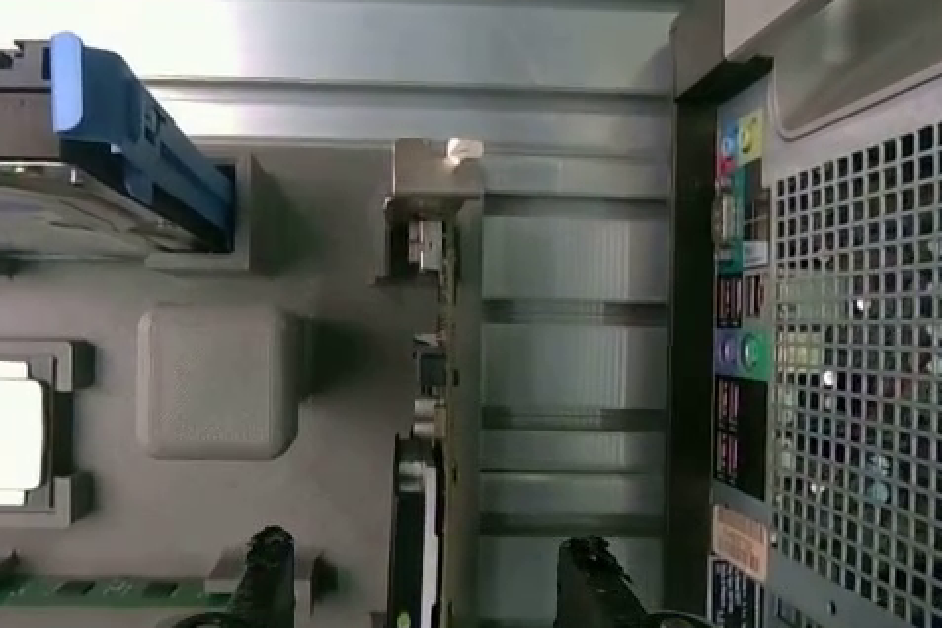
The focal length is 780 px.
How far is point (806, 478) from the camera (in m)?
0.214
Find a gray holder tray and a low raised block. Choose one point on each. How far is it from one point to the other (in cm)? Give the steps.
Gray holder tray: pixel (336, 293), depth ≈ 28.4 cm
Low raised block: pixel (216, 382), depth ≈ 14.3 cm
Difference across the image ≈ 2.5 cm
Depth difference = 28.4 - 14.3 = 14.1 cm
Total distance = √(difference across the image² + depth difference²) = √(2.5² + 14.1²) = 14.3 cm
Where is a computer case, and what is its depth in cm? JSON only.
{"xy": [869, 334], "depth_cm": 18.9}
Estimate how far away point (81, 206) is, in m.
0.163
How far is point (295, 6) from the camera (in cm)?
29.0
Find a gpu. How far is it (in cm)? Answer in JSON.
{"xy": [437, 433], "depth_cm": 20.9}
